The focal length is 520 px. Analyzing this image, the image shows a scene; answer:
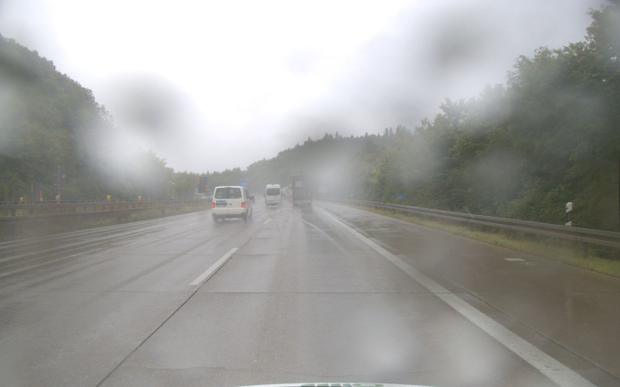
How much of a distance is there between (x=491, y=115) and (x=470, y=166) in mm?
6803

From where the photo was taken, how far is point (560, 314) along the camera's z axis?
6844 millimetres

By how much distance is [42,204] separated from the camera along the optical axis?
6129 centimetres

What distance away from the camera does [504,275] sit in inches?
397

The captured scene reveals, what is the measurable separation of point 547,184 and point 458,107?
52.9ft

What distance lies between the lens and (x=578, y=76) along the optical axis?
21671 millimetres

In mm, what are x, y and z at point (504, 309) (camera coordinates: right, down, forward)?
(2522, 1520, 6949)

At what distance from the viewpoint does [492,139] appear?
29.0 metres

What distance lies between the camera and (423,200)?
4236cm

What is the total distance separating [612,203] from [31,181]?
7198 cm

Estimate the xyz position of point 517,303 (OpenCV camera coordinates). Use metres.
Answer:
(2.83, 1.52, 7.30)

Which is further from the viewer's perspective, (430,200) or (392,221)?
(430,200)

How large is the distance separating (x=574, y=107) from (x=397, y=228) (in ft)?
53.4

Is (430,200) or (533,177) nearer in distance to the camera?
(533,177)

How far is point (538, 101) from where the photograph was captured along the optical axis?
24680mm

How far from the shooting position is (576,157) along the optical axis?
19.8 metres

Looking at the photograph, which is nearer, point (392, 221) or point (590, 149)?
point (590, 149)

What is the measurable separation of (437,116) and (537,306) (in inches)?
1367

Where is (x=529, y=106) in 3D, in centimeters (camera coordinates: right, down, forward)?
(914, -343, 2225)

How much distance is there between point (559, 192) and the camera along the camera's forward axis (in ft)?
77.3

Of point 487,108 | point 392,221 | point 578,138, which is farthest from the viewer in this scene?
point 392,221

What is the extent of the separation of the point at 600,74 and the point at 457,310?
14.7 meters

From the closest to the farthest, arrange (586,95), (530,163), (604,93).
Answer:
1. (604,93)
2. (586,95)
3. (530,163)
